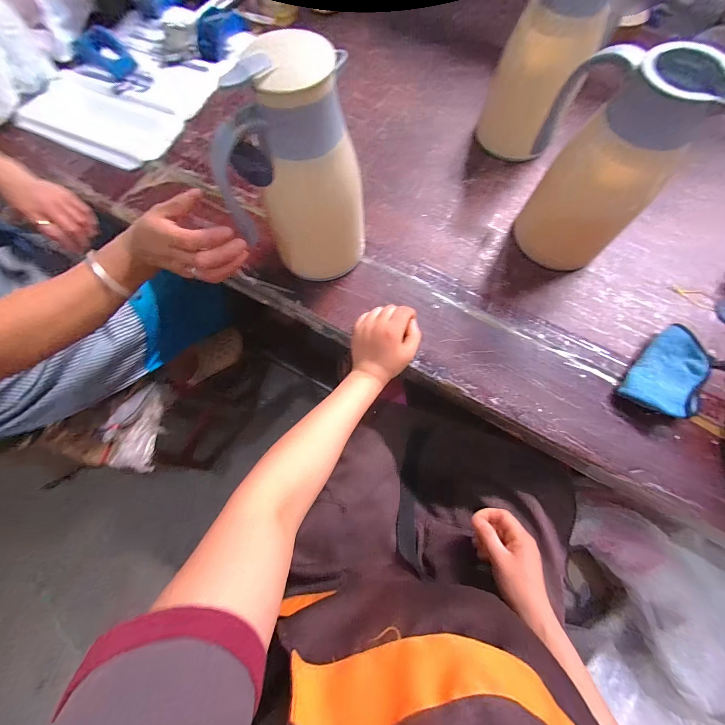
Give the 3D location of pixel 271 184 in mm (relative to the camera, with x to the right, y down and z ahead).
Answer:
(-102, -199, 344)

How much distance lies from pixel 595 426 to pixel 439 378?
0.730 feet

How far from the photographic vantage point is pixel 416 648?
20.9 cm

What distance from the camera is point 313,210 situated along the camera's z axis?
38.2 cm

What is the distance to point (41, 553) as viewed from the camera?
3.852 feet

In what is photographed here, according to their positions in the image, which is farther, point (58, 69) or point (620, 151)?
point (58, 69)

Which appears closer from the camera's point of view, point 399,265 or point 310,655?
point 310,655

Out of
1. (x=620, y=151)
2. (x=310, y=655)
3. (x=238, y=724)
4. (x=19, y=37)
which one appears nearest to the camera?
(x=238, y=724)

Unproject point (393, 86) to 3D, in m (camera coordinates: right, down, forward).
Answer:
(0.064, -0.571, 0.636)

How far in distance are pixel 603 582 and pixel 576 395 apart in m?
0.53

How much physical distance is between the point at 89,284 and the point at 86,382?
26.8 centimetres

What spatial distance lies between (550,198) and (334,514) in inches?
21.72

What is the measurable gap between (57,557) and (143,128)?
1.55 m

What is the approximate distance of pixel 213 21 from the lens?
62.9 centimetres

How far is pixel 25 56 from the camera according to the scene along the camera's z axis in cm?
58.0

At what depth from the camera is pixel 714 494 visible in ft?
1.30

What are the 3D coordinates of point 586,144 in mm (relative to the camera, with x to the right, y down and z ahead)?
(277, -269, 379)

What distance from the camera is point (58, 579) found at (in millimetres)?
1177

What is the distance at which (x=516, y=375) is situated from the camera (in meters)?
0.45

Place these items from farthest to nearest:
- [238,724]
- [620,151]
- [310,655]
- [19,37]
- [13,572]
1. [13,572]
2. [19,37]
3. [620,151]
4. [310,655]
5. [238,724]

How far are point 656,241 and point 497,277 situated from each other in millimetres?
284

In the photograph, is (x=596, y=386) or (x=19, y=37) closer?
(x=596, y=386)

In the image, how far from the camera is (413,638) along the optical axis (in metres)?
0.22
